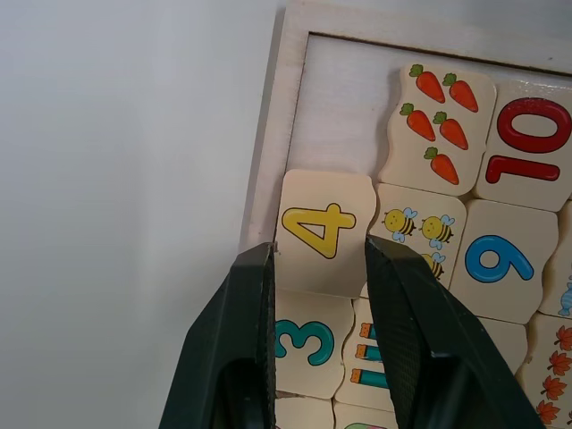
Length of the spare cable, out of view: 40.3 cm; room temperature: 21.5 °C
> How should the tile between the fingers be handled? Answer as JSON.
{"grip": "gently by its opposite edges", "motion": "lift straight up, without dragging nearby tiles"}
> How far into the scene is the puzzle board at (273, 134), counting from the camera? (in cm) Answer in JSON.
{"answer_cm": 11.0}
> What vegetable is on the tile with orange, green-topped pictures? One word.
Carrots
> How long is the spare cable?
The spare cable is 40.3 cm long.
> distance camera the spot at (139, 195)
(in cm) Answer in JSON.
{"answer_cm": 11.7}
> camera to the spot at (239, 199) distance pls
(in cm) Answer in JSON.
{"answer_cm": 11.4}
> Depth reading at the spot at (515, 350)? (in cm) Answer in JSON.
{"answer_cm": 11.0}
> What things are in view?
Gripper fingers, puzzle tiles, a wooden tray, a pale surface
